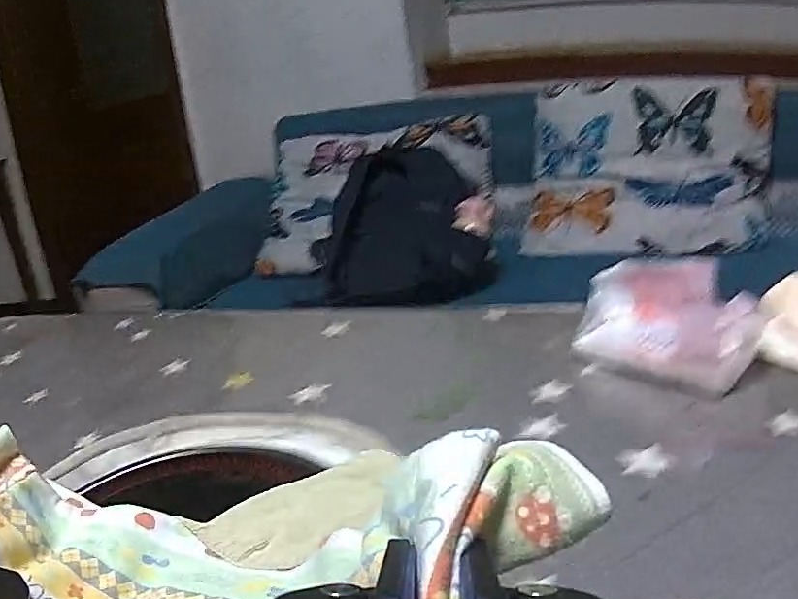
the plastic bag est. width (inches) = 3
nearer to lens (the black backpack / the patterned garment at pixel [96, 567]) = patterned garment
